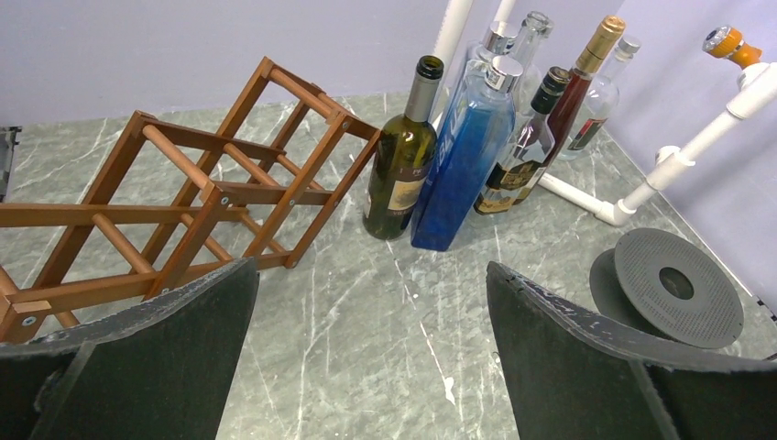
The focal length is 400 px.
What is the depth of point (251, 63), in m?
0.685
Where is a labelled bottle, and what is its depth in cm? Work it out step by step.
Pixel: (603, 95)
Endpoints: (575, 157), (630, 35)
Size in pixels = sqrt((630 - 575)^2 + (157 - 35)^2) = 134 px
Actual size ≈ 23.5 cm
Depth = focal length * actual size / size in pixels = 400 * 23.5 / 134 = 70.1 cm
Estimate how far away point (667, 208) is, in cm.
78.5
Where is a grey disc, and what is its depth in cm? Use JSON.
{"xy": [675, 284], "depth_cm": 60.5}
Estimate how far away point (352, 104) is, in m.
0.795
